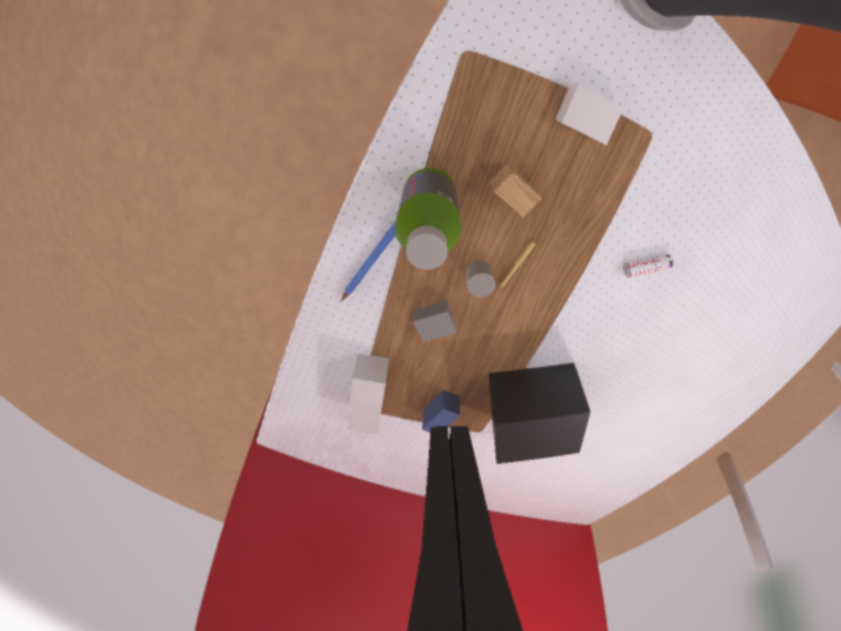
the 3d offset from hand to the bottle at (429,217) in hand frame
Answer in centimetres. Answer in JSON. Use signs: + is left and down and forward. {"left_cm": 0.5, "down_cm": -4.4, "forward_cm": 17.7}
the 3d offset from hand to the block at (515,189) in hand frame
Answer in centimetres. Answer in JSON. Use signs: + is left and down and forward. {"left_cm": -7.9, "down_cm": -5.7, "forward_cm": 25.0}
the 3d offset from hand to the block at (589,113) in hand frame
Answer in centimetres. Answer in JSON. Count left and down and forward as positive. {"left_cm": -14.6, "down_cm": -13.8, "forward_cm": 24.4}
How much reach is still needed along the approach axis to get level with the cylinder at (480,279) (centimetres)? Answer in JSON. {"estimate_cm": 27.3}
